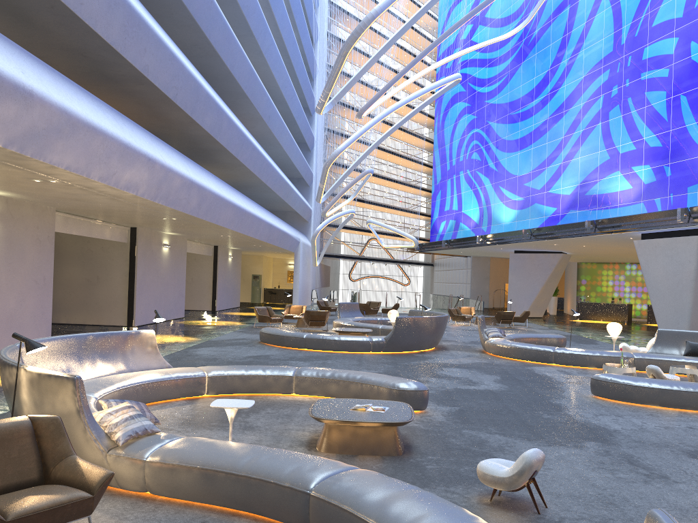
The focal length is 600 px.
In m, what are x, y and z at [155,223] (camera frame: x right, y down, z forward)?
(-6.09, -1.86, 18.98)

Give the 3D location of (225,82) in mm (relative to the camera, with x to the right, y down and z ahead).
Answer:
(-4644, -7559, 22804)

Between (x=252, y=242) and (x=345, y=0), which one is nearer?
(x=252, y=242)

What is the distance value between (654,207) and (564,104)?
8.49 metres

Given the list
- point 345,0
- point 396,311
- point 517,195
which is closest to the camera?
point 396,311

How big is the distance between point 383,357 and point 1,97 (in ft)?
32.7

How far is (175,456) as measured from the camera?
492cm

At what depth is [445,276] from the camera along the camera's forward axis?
59.2 meters

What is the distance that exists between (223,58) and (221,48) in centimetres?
59

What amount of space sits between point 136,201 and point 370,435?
9.25 metres

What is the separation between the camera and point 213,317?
2726 cm

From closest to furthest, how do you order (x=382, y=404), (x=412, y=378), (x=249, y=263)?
(x=382, y=404), (x=412, y=378), (x=249, y=263)

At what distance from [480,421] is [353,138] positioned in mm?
22077

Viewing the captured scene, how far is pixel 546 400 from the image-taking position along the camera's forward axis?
10.0 meters

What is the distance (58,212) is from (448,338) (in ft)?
41.4

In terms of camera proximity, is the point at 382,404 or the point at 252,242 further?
the point at 252,242

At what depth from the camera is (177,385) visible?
347 inches

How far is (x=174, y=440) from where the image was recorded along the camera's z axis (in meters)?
5.24

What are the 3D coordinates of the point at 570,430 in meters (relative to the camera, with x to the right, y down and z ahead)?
(2.90, 1.95, 7.93)

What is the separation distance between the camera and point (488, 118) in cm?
3760

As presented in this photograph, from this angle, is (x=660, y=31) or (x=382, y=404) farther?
(x=660, y=31)

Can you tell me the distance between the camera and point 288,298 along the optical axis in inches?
1684

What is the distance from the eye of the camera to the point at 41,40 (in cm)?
1284
